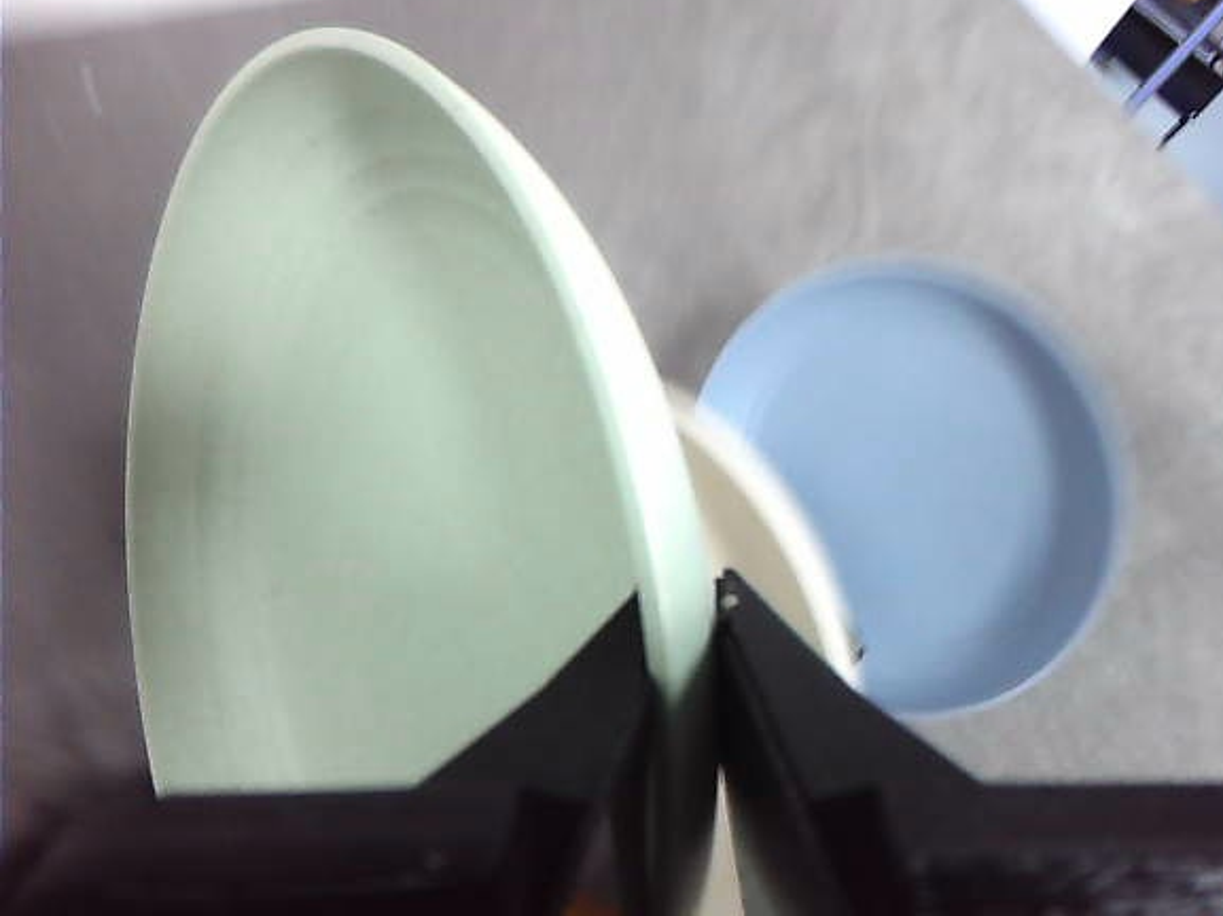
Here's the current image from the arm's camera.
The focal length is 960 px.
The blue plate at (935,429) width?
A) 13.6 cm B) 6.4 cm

A

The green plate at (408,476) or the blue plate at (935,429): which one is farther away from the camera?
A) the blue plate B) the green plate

A

